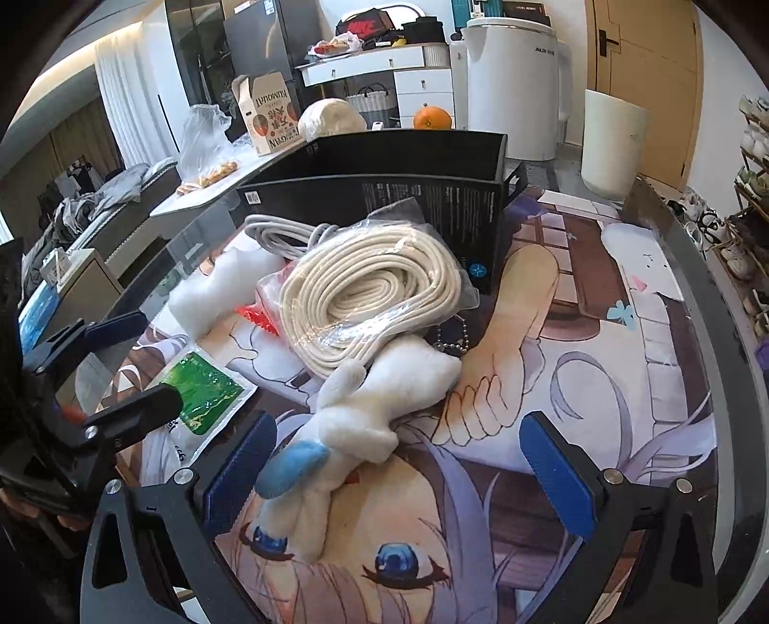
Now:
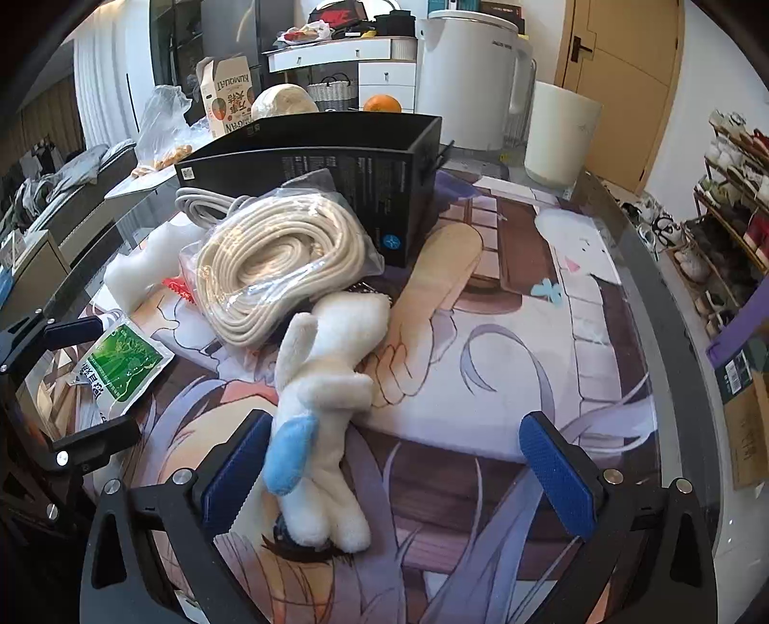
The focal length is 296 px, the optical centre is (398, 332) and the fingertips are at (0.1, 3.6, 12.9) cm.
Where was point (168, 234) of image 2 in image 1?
[237, 260]
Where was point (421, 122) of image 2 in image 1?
[492, 143]
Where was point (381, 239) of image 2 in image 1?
[467, 268]
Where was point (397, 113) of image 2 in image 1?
[462, 131]
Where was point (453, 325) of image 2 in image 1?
[541, 354]
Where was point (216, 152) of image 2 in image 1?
[282, 177]
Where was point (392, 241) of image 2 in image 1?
[479, 269]
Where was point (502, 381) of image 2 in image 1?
[588, 409]
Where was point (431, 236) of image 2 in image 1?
[509, 260]
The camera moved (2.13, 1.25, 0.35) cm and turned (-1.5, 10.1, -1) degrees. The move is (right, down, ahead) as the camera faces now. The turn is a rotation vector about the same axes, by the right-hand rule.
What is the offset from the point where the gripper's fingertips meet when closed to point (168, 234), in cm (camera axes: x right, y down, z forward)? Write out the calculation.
Match in image 1: (237, 260)
Lens distortion: too large to triangulate
Depth by eye ≈ 15.0 cm
Right of the camera ≈ -15.9 cm
Down from the camera ≈ -6.8 cm
From the fingertips = (right, down, depth) − fingertips = (-15.9, -6.8, 15.0) − (0.1, 3.6, 12.9) = (-16.0, -10.4, 2.1) cm
Would closing now pinch that exact spot? no
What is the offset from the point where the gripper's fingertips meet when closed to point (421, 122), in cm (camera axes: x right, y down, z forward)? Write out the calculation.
Match in image 1: (492, 143)
Lens distortion: too large to triangulate
Depth by eye ≈ 19.7 cm
Right of the camera ≈ 1.9 cm
Down from the camera ≈ -17.2 cm
From the fingertips = (right, down, depth) − fingertips = (1.9, -17.2, 19.7) − (0.1, 3.6, 12.9) = (1.8, -20.8, 6.8) cm
Would closing now pinch that exact spot? no
